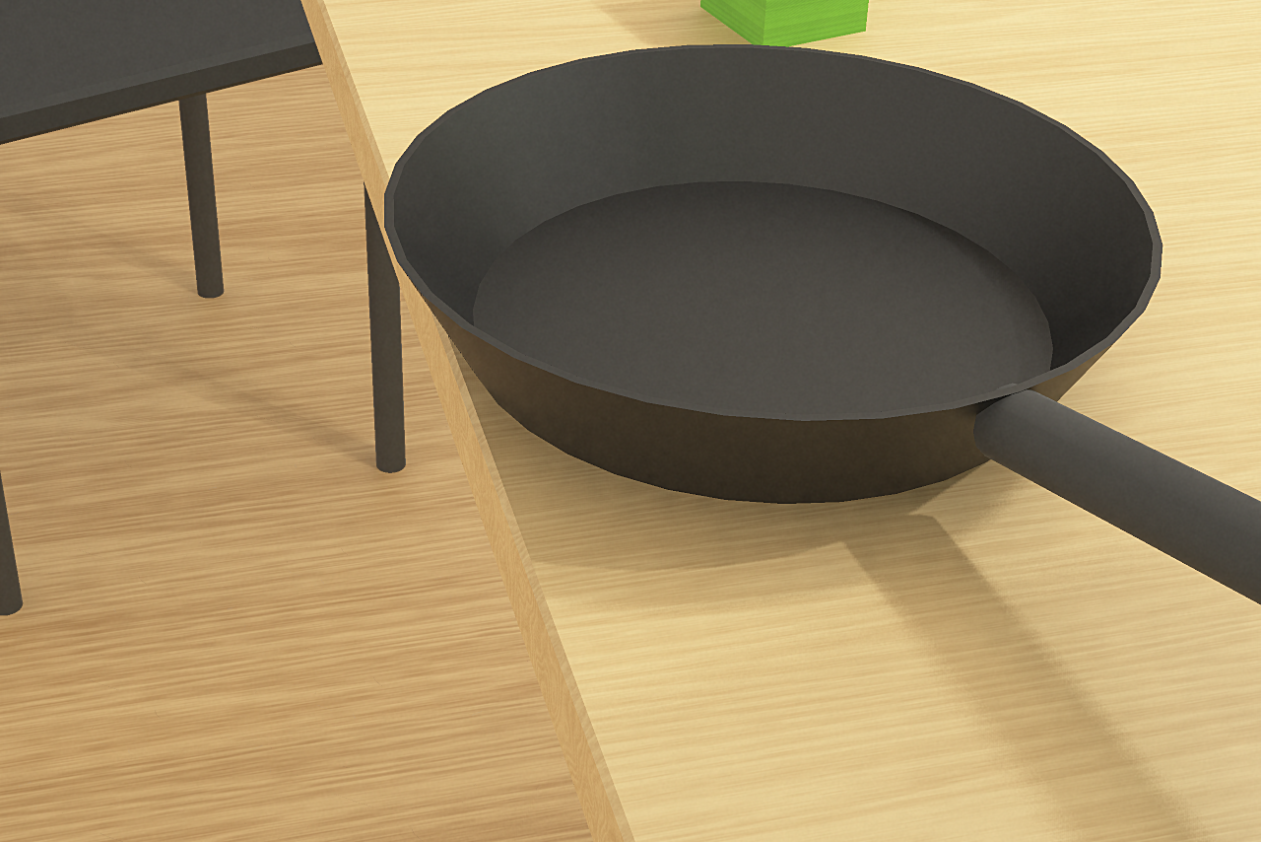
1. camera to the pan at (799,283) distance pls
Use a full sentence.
From the lens, the pan at (799,283) is about 679 millimetres away.
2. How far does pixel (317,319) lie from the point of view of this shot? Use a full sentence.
From where the picture was taken, pixel (317,319) is about 2158 millimetres away.
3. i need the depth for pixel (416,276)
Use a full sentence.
The camera is separated from pixel (416,276) by 594 millimetres.
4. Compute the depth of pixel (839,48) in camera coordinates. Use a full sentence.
The depth at pixel (839,48) is 846 millimetres.
